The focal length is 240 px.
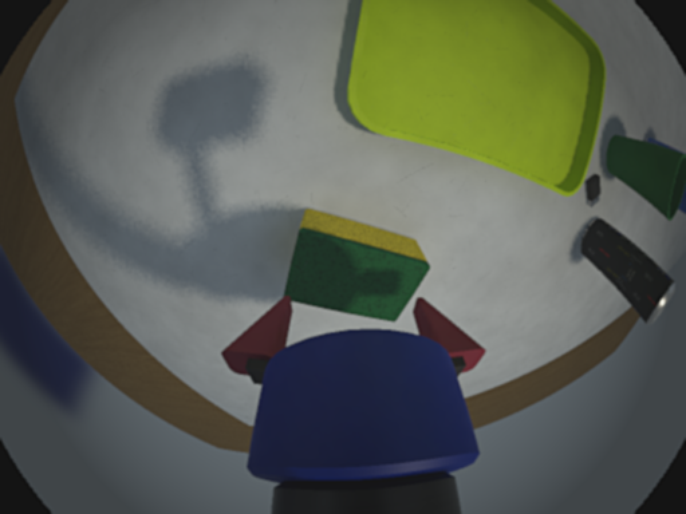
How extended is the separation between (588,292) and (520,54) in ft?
1.21

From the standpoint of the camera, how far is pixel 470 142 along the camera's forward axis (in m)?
0.14

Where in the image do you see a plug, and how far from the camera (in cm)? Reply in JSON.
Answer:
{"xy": [592, 189], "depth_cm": 14.2}

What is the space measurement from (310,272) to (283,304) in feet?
0.12

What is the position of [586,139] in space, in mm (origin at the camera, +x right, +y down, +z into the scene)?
(215, -103, 116)

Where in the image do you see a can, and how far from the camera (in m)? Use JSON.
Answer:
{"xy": [604, 259], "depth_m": 0.146}

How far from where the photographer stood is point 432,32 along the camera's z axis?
96mm

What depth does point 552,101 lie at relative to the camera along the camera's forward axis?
11.0cm

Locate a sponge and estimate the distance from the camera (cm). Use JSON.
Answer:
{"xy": [354, 268], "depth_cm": 15.2}

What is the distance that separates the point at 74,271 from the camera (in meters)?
0.92

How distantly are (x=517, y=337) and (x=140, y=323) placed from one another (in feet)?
1.79

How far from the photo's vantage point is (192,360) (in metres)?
0.29

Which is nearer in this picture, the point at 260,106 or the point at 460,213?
the point at 260,106

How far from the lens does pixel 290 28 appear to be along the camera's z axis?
97 mm

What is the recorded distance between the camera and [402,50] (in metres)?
0.10

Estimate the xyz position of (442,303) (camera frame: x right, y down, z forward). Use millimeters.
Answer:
(100, 46, 225)

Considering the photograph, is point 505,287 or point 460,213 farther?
point 505,287

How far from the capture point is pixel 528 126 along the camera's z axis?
0.13m

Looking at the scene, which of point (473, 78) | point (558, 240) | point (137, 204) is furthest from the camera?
point (558, 240)

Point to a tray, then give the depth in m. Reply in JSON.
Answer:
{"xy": [483, 83], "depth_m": 0.113}

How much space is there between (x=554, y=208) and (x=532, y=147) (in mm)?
73
